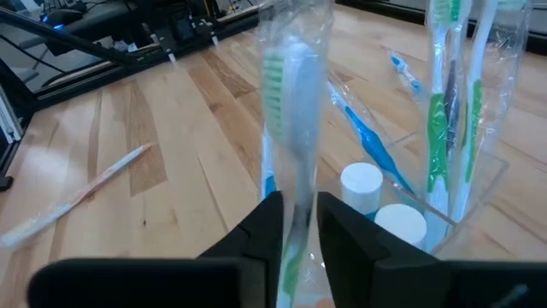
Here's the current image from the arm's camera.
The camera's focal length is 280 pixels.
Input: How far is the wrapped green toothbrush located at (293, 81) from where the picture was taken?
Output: The depth is 0.086 m.
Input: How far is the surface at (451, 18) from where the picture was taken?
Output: The depth is 0.144 m.
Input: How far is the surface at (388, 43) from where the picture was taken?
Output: The depth is 0.473 m.
